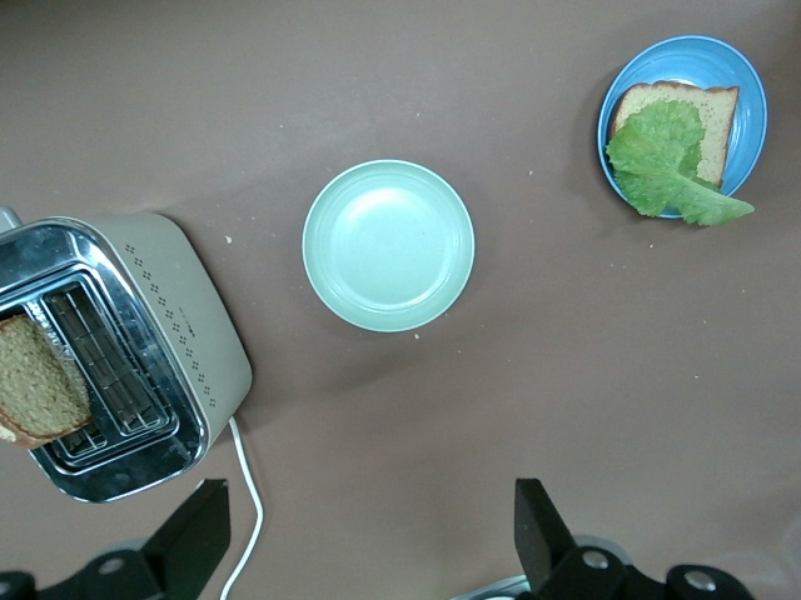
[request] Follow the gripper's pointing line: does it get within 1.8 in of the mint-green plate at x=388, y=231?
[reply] No
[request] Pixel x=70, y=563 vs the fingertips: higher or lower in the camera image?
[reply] Lower
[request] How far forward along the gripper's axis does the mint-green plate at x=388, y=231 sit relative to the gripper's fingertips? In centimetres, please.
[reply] About 42.1 cm
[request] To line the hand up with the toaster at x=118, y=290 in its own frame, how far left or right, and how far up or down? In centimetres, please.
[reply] 22.8 cm left / 5.3 cm up
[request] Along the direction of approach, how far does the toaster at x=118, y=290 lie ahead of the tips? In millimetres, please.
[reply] About 240 mm
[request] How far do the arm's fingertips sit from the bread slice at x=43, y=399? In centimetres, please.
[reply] About 37.5 cm
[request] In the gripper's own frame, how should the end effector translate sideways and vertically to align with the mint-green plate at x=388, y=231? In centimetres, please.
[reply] 1.0 cm left / 11.2 cm up
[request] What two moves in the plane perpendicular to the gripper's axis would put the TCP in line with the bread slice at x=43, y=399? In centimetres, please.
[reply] 29.2 cm left / 3.7 cm down
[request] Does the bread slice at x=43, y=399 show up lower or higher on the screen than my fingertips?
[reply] Higher
